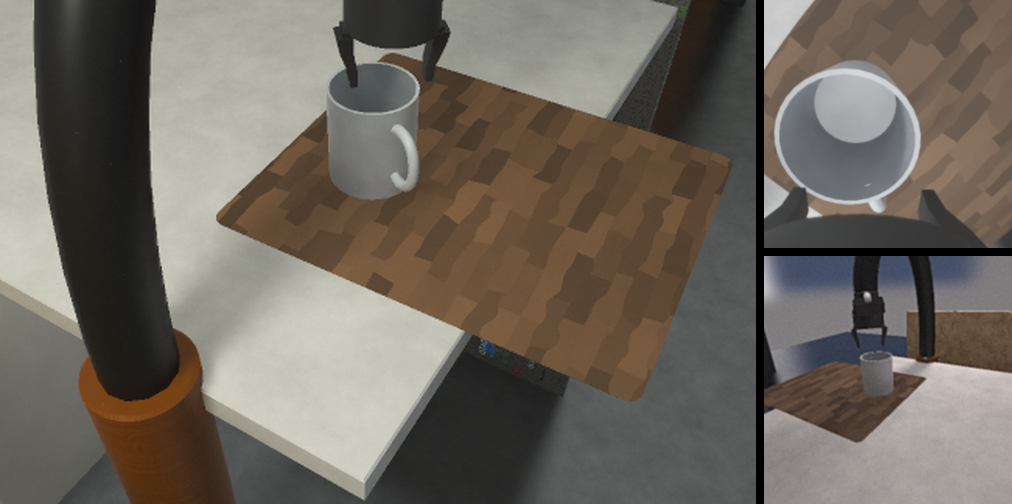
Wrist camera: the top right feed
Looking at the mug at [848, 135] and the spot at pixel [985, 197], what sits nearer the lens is the mug at [848, 135].
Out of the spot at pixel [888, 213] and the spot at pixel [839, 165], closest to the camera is the spot at pixel [839, 165].
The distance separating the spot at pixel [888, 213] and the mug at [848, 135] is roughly 116 mm.
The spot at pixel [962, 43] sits 209 mm from the camera.
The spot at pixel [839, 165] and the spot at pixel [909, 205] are 129 mm apart.
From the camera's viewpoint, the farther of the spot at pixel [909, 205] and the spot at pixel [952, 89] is the spot at pixel [909, 205].
